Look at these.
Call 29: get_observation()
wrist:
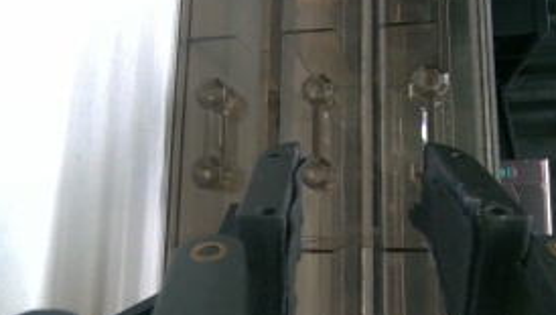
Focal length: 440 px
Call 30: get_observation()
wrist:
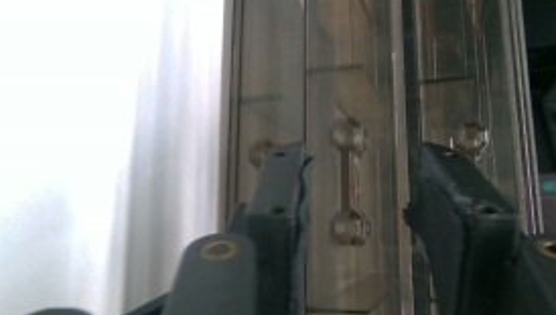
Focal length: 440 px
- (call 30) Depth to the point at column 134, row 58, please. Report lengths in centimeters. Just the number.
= 12.6
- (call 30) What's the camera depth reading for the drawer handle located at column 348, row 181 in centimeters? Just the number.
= 11.5
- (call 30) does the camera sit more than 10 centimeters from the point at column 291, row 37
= Yep
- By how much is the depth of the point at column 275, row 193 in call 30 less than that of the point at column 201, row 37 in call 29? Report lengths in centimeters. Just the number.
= 7.0
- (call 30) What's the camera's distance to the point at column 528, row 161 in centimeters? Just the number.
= 12.5
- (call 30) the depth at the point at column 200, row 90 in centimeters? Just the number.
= 15.4
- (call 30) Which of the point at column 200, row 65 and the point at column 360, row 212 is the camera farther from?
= point at column 200, row 65
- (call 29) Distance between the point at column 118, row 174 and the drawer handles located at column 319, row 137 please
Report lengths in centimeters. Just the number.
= 5.9
